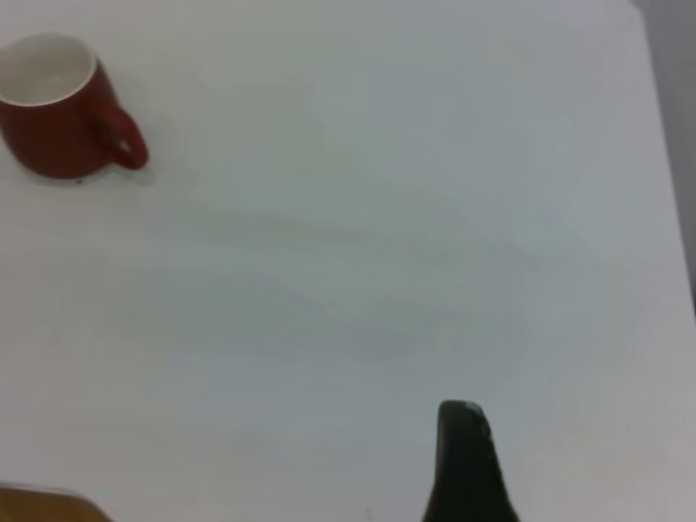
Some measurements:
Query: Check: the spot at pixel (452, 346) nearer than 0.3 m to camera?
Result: No
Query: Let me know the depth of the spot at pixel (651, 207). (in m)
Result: 0.581 m
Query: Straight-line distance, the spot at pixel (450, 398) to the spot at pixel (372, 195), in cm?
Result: 18.7 cm
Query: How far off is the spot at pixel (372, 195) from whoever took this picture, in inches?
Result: 22.4 in
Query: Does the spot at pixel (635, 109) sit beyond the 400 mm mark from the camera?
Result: Yes
